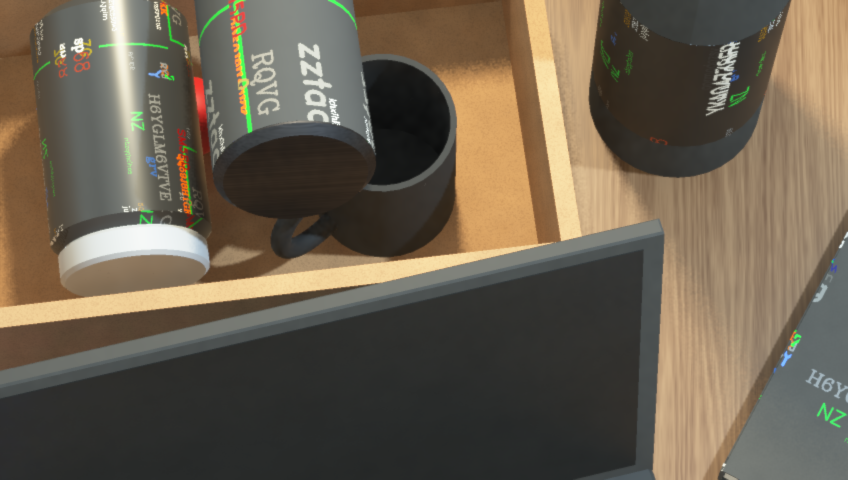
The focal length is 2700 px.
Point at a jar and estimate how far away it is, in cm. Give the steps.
Position in the image: (120, 146)
Opposite edges: (41, 153), (200, 135)
Size in pixels = sqrt((200 - 41)**2 + (153 - 135)**2) = 160 px
True size ~ 7.6 cm
Distance = focal length * true size / size in pixels = 2700 * 7.6 / 160 = 128.2 cm
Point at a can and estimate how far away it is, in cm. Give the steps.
Position in the image: (285, 104)
Opposite edges: (206, 113), (366, 96)
Size in pixels = sqrt((366 - 206)**2 + (113 - 96)**2) = 161 px
True size ~ 7.3 cm
Distance = focal length * true size / size in pixels = 2700 * 7.3 / 161 = 122.4 cm
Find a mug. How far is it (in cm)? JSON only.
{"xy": [402, 154], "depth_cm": 136.3}
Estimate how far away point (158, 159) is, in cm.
126.0
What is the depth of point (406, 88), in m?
1.317
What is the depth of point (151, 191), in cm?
125.3
